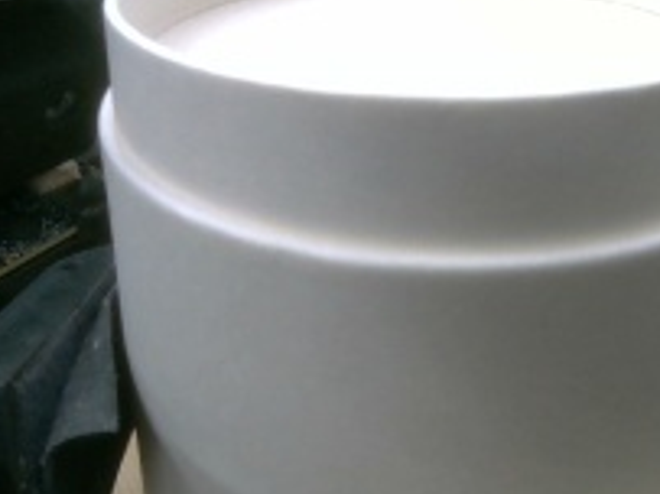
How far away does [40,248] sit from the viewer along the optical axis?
133 mm

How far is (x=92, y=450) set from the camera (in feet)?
0.230

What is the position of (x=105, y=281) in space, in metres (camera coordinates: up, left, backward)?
(-0.004, 0.026, -0.082)

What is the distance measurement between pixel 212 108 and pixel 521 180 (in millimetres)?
22

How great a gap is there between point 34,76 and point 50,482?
0.074 m

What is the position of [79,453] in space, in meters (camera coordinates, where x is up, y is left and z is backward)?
(-0.020, 0.024, -0.069)

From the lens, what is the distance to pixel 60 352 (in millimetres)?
71

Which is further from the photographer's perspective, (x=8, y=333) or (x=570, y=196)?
(x=8, y=333)

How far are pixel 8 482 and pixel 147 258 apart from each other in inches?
0.97

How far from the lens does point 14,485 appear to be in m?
0.064

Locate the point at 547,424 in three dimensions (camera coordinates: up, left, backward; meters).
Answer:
(-0.014, -0.017, -0.055)

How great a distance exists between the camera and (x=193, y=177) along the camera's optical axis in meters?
0.053

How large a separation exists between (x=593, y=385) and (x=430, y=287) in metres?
0.016

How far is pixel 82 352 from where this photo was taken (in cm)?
7.5

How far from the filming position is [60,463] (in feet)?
0.220

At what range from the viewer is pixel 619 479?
0.060 meters

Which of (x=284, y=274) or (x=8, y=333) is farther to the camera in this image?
(x=8, y=333)

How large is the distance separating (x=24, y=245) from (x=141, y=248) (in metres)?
0.083

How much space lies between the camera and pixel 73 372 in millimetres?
73
